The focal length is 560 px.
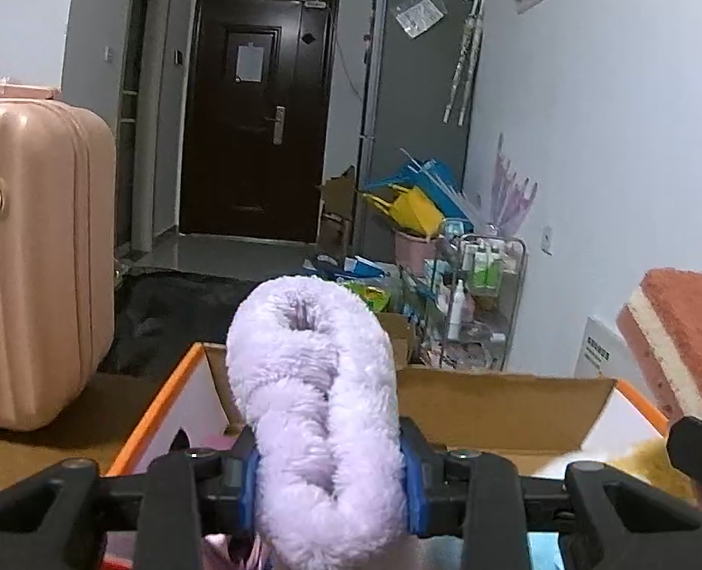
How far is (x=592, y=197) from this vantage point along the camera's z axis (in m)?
1.452

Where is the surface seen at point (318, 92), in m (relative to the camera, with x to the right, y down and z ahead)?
(-0.263, -1.579, 4.450)

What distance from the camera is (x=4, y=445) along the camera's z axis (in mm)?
340

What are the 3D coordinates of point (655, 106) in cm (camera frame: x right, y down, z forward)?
(70.9, -41.4, 112.6)

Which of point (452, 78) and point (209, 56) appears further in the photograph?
point (209, 56)

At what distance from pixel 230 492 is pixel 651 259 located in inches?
49.67

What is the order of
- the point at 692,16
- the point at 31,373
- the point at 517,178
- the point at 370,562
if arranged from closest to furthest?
the point at 370,562 → the point at 31,373 → the point at 692,16 → the point at 517,178

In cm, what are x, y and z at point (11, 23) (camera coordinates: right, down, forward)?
(-160.1, -125.2, 211.4)

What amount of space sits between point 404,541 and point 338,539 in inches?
0.59

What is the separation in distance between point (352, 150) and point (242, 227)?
113.9 cm

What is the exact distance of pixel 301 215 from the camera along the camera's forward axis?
15.581 ft

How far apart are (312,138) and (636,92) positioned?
357.6 centimetres

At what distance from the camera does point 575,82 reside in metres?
1.583

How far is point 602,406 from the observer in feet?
1.349

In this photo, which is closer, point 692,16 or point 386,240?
point 692,16

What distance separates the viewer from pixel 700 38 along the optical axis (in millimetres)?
923

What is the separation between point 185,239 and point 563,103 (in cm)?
354.8

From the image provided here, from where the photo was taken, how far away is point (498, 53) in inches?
93.35

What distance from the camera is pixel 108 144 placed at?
0.406 metres

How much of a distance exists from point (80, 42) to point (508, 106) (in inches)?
80.30

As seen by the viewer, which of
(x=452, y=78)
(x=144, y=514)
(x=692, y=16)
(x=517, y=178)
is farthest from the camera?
(x=452, y=78)

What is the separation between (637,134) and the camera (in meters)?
1.212

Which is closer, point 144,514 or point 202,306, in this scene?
point 144,514
